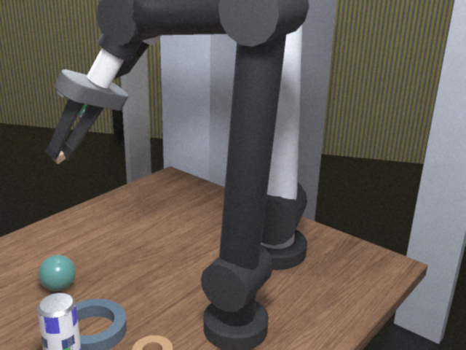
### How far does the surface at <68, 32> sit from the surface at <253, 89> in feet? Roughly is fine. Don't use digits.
Twelve feet

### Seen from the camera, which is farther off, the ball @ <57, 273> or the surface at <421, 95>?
The surface at <421, 95>

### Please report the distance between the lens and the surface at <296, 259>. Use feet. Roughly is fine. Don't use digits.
Four feet

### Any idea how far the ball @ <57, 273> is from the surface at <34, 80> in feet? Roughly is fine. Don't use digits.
Eleven feet

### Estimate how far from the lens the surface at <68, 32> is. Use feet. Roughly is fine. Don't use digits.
Thirteen feet

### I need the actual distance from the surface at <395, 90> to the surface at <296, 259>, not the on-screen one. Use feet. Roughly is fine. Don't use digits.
Nine feet

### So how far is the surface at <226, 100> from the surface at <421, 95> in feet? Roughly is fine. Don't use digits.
Seven feet

